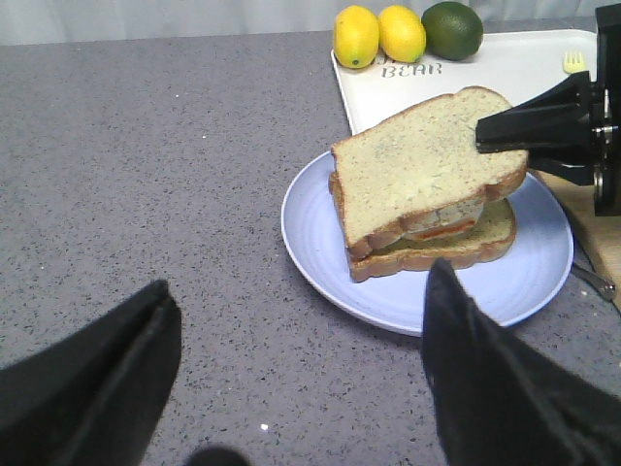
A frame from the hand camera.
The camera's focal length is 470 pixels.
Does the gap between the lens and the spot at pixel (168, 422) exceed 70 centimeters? No
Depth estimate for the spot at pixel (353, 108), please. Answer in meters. About 0.559 meters
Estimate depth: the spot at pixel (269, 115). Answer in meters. About 0.554 meters
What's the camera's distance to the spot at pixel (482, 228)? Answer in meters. About 0.373 meters
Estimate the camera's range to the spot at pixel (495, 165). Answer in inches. About 12.7 inches
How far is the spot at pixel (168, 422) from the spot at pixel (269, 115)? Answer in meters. About 0.359 meters
